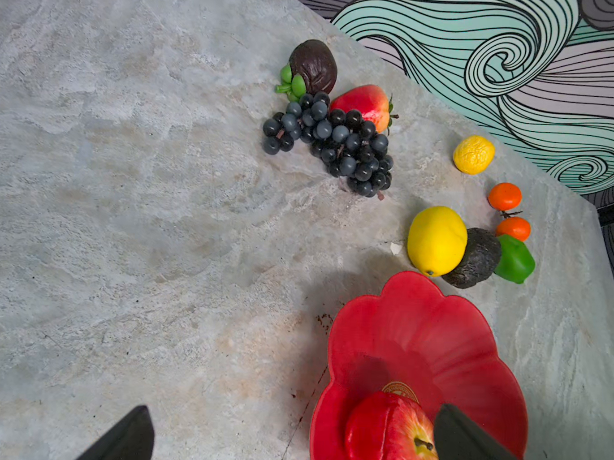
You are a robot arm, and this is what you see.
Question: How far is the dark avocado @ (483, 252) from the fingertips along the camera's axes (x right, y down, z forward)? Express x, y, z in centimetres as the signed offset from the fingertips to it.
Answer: 23.3, -4.2, 27.4

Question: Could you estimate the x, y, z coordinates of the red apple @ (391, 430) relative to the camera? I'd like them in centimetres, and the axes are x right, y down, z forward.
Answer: 7.4, 13.2, 23.0

